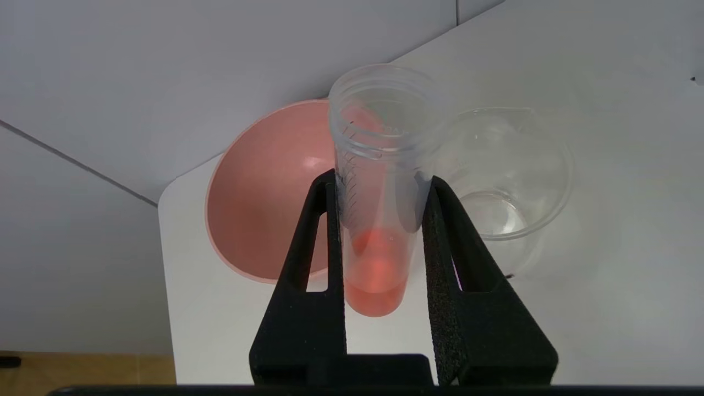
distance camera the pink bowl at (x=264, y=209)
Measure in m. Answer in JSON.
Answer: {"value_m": 0.319}
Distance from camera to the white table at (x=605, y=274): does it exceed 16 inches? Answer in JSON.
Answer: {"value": false}
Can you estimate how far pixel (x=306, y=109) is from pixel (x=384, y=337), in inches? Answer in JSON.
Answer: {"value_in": 7.6}
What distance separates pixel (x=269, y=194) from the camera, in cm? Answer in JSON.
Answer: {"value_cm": 32.4}
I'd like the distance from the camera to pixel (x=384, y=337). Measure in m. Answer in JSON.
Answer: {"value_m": 0.273}
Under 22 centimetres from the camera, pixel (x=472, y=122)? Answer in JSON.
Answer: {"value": false}
